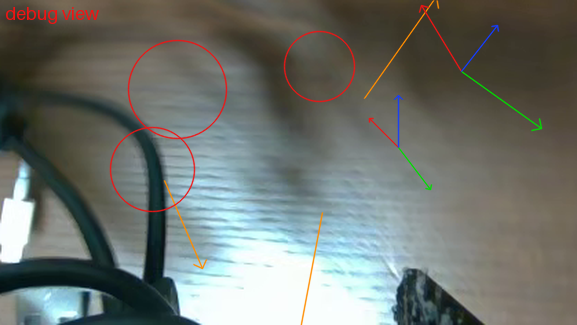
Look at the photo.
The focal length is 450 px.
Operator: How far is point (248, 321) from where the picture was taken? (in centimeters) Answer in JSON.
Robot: {"estimate_cm": 17.5}
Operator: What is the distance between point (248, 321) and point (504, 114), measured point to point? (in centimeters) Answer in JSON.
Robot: {"estimate_cm": 11.9}
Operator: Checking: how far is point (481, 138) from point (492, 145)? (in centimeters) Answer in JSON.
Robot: {"estimate_cm": 0.4}
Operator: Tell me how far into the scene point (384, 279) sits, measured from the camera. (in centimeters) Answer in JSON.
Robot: {"estimate_cm": 16.2}
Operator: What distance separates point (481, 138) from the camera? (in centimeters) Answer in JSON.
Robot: {"estimate_cm": 14.6}
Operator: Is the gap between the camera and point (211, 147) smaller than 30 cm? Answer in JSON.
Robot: {"estimate": true}
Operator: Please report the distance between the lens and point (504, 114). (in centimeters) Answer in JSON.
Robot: {"estimate_cm": 14.3}
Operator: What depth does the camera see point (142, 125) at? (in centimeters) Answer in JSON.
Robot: {"estimate_cm": 16.3}
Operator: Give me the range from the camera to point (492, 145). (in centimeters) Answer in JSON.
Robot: {"estimate_cm": 14.6}
